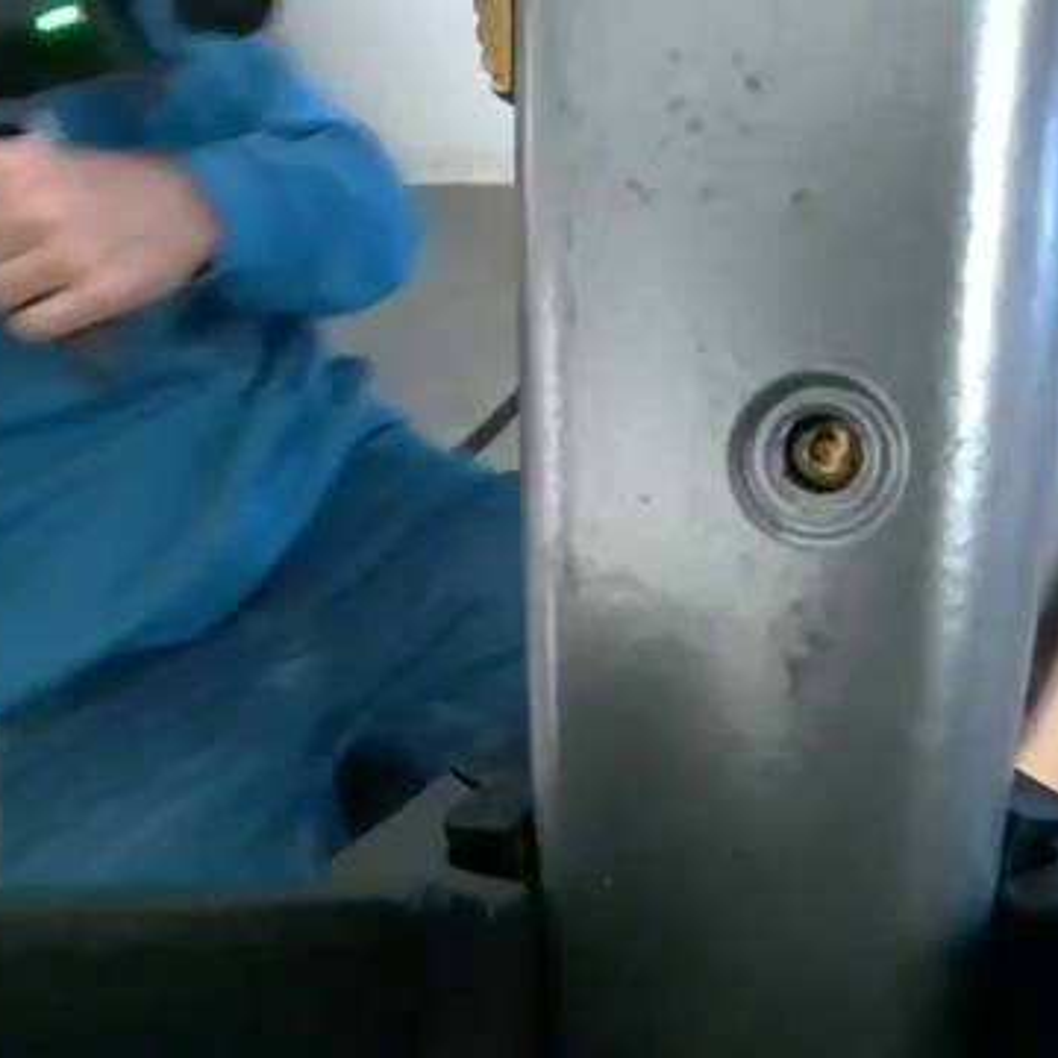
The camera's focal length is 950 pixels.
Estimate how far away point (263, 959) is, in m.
0.034
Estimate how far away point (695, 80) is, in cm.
4.5
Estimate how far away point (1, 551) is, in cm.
58.7
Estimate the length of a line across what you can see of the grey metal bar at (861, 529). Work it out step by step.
Real span ≈ 2.7 cm
Edge pixels: (533, 529), (1041, 529)
Span in pixels = 1041 - 533 = 508 px
